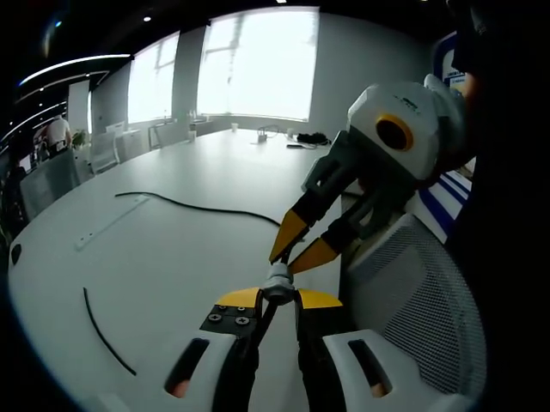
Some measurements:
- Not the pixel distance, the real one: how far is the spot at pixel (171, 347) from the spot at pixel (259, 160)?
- Around 87.9 cm.
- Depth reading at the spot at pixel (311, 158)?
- Around 102.5 cm.
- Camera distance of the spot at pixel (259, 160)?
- Around 87.4 cm.
